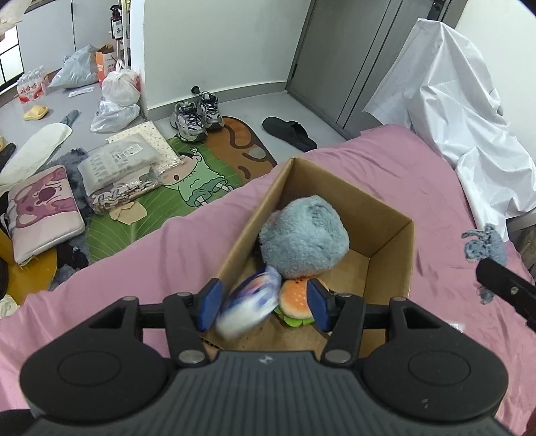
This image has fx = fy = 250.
### Give the position of the grey plush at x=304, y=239 in the camera frame (x right, y down, z forward), in millimetres.
(35, 14, 221)

